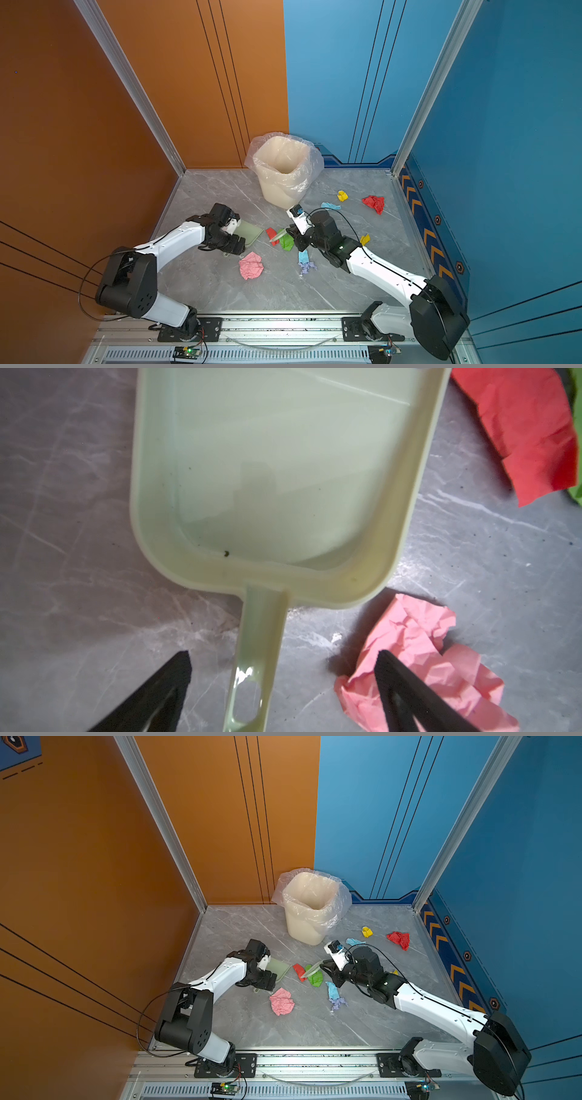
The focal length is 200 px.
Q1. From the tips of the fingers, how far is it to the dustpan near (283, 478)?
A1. about 3.4 in

